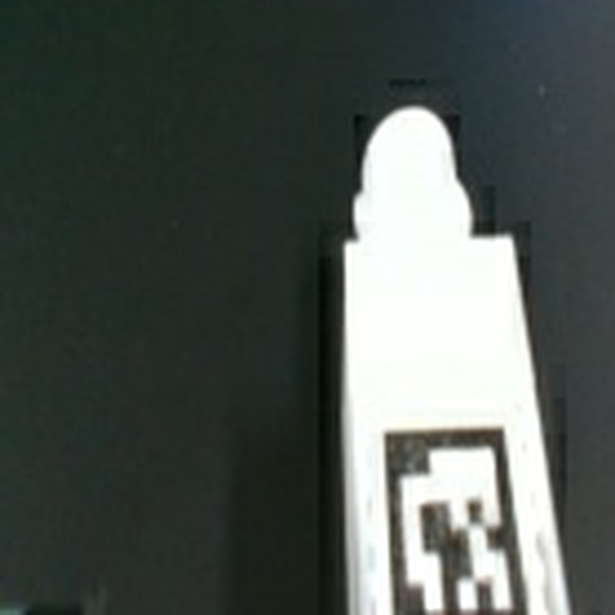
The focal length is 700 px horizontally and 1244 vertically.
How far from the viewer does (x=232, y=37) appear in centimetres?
19.3

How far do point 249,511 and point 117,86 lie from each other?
0.08 meters

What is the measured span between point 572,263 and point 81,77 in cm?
12.7

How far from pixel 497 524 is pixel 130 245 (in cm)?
9.7

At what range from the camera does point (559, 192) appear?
0.17 meters

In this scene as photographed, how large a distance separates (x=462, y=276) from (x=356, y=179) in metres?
0.06

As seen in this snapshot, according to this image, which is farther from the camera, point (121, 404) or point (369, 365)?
point (121, 404)

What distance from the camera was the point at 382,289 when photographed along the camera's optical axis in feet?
0.39

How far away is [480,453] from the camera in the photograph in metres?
0.11

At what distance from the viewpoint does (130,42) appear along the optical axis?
193 mm

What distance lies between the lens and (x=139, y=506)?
5.54 inches

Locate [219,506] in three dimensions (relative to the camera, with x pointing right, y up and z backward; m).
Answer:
(-0.017, -0.022, -0.140)

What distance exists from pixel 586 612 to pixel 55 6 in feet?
0.53

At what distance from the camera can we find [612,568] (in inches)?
5.24

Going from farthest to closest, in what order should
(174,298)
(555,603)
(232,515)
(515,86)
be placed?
(515,86) → (174,298) → (232,515) → (555,603)

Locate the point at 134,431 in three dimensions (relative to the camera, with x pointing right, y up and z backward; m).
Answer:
(-0.035, -0.014, -0.147)

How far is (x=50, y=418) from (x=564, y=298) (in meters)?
0.11

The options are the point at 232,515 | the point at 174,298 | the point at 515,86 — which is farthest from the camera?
the point at 515,86

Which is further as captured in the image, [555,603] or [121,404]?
[121,404]

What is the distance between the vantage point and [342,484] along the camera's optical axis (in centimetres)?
14.1

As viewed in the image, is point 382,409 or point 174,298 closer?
point 382,409

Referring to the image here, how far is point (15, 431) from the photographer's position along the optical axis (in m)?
0.15

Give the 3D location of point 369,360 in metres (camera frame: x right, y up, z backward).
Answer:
(0.010, -0.005, -0.114)
